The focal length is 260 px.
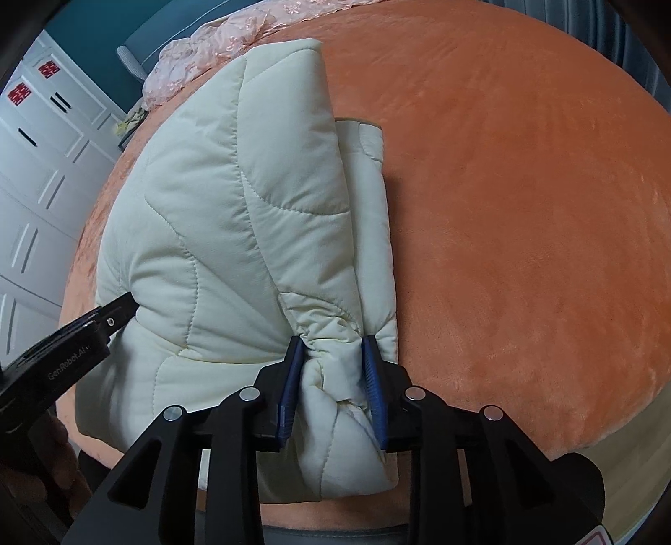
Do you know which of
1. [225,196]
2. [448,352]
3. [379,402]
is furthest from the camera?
[448,352]

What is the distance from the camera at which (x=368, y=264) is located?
0.117m

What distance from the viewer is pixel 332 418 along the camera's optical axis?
0.282 ft

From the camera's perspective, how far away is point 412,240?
0.150 meters

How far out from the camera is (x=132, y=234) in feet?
0.373

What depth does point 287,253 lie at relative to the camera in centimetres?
10.0

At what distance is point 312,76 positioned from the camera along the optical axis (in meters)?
0.088

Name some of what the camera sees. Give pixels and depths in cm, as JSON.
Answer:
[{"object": "garment", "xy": [235, 218], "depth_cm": 9.7}]

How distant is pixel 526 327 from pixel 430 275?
0.202ft

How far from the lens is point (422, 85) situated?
21.8 centimetres

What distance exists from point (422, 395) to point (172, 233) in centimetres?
12.3

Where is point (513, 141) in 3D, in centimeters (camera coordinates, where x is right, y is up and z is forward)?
(14.0, 11.1, 14.9)

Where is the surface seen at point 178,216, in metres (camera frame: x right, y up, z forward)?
(-0.073, 0.030, 0.102)

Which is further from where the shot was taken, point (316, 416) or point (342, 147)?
point (342, 147)

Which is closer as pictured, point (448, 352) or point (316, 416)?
point (316, 416)

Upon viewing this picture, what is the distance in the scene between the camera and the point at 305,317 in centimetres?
10.5

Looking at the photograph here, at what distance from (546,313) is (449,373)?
2.47 inches

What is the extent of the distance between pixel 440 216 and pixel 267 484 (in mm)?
167
